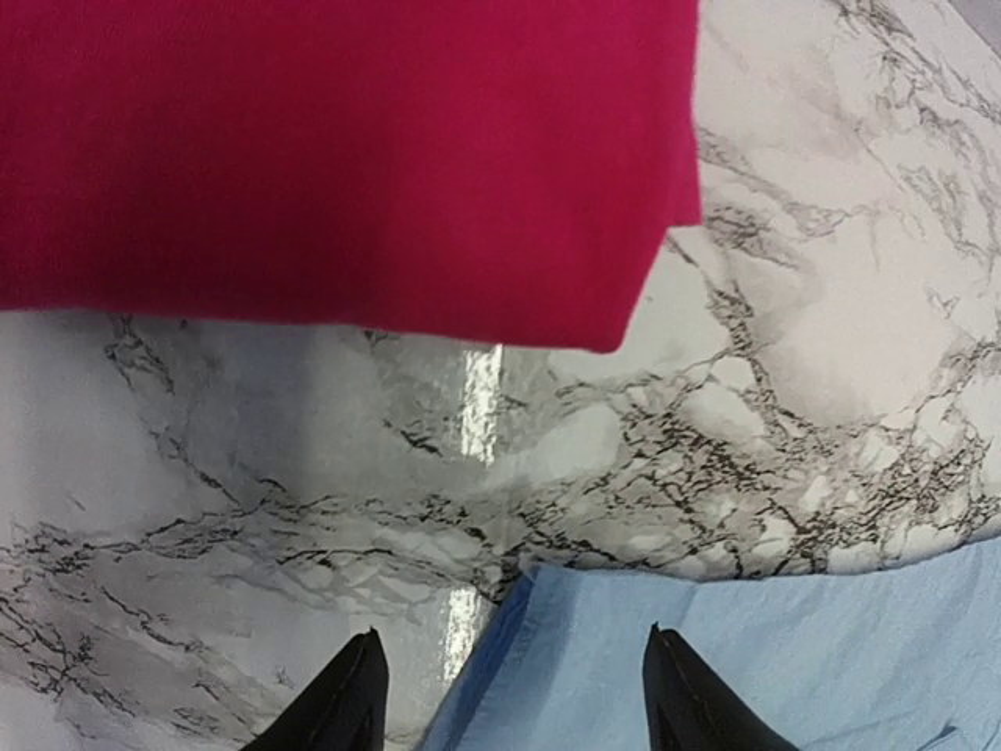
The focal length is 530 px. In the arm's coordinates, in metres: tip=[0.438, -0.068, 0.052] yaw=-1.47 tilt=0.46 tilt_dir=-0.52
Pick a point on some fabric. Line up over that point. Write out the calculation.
Fabric: at (460, 168)
Where the gripper would land: (470, 575)
Gap right in the image ≈ -0.011 m
Gap up in the image ≈ 0.083 m
Image right, in the arm's axes = (cos(yaw), sin(yaw)) = (cos(-1.47), sin(-1.47)) = (0.101, -0.995)
Image up, in the arm's axes = (-sin(yaw), cos(yaw)) = (0.995, 0.101)
Move = gap right × image right + gap up × image up = -0.011 × (0.101, -0.995) + 0.083 × (0.995, 0.101) = (0.081, 0.019) m
New position = tip + move = (0.438, -0.068) + (0.081, 0.019) = (0.519, -0.049) m
Distance to move = √(0.081² + 0.019²) = 0.083 m
Already lined up (within 0.02 m)? 0.083 ≥ 0.02, so no
